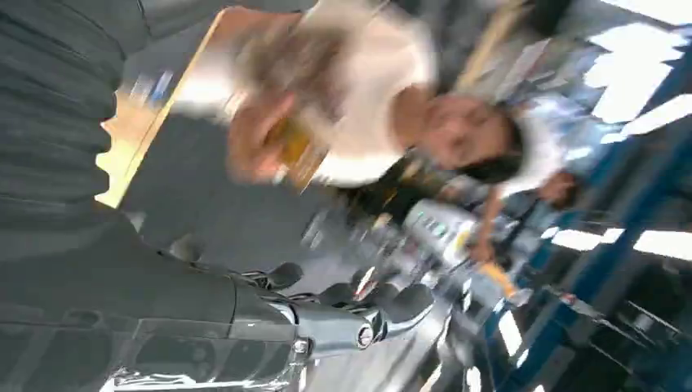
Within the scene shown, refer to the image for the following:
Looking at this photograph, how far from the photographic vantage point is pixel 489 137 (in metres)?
0.655
